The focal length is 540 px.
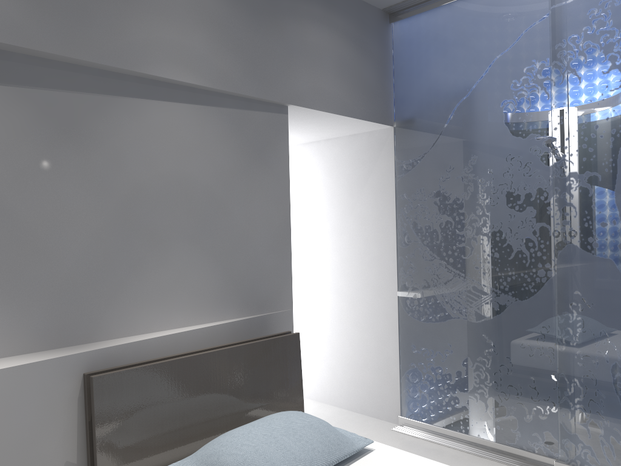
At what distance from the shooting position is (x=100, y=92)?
2.18m

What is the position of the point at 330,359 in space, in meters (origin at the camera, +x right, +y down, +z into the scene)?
(0.15, 0.95, 4.05)

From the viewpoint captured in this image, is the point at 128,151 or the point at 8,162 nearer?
the point at 8,162

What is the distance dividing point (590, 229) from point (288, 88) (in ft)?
5.61

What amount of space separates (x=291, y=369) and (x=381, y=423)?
136 cm

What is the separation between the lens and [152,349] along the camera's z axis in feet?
7.26

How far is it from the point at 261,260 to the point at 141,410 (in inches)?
38.6

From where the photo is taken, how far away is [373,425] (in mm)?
3629

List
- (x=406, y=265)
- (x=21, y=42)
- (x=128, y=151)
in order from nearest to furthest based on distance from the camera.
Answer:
1. (x=21, y=42)
2. (x=128, y=151)
3. (x=406, y=265)

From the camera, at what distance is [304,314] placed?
13.9ft

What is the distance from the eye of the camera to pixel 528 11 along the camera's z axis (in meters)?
2.92

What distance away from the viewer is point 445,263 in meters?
3.31

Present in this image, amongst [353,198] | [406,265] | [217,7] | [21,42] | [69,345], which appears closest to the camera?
[21,42]

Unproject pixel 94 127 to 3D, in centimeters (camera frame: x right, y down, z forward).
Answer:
(-87, -42, 216)

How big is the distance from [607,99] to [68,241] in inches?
100

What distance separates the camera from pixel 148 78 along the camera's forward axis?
7.64 feet

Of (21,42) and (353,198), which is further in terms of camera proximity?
(353,198)

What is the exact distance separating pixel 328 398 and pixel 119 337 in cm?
222

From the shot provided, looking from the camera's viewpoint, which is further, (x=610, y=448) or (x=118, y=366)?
(x=610, y=448)

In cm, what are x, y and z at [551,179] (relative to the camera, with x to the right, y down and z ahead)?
(128, -28, 285)

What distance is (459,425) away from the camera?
10.7 ft

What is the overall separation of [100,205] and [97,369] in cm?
64

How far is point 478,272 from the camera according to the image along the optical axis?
3.16 m
